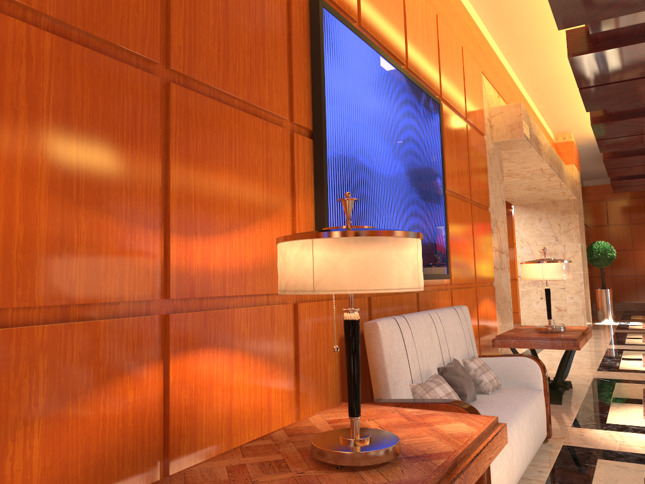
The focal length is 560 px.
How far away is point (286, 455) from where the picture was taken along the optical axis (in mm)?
1715

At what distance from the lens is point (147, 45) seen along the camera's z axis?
1861mm

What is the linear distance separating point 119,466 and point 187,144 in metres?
1.06

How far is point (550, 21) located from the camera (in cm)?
672

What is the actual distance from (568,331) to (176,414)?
4.46 meters

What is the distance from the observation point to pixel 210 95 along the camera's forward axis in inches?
84.9

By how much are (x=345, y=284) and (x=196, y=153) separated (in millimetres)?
844

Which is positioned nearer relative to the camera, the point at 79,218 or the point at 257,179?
the point at 79,218

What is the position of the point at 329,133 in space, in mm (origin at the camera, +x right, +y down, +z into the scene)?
(34, -438, 2831)

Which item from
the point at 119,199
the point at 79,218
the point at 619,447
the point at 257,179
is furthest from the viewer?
the point at 619,447

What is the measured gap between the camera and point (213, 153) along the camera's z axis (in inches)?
83.2

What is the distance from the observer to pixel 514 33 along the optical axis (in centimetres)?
702

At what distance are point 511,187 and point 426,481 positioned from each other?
362 inches

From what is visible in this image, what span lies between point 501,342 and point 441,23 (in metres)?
2.90

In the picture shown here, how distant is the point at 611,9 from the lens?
455 centimetres

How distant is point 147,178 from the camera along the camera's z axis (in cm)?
181

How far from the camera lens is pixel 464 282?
4.96m

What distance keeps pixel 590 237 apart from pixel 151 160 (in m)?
18.5

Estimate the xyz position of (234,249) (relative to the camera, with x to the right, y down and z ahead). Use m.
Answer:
(-0.34, 0.12, 2.18)

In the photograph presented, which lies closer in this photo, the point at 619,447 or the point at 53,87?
the point at 53,87

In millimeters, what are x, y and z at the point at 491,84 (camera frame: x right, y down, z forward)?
(2062, -1652, 6806)

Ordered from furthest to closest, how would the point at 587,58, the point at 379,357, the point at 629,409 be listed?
the point at 587,58 → the point at 629,409 → the point at 379,357

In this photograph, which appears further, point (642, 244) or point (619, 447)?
point (642, 244)
